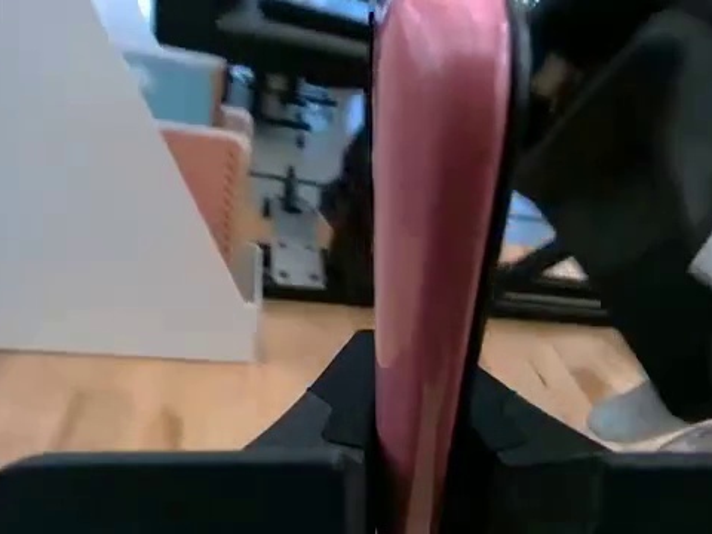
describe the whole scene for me A long pink item with a black edge stands upright close to the camera, between the dark gripper fingers. Behind it is a light wooden surface with a big white holder on the left and dark, blurry shapes on the right. Black and metal hardware sits further back.
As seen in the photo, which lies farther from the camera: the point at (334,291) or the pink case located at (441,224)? point at (334,291)
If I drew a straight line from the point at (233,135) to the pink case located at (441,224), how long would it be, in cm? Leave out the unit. 29.4
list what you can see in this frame A glossy pink object with a black edge, dark gripper fingers, a white panel or holder, orange and pale blue items, a wooden surface, and some blurry black and metal hardware.
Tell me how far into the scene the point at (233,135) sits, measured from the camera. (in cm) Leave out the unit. 32.0
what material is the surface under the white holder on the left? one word Wood
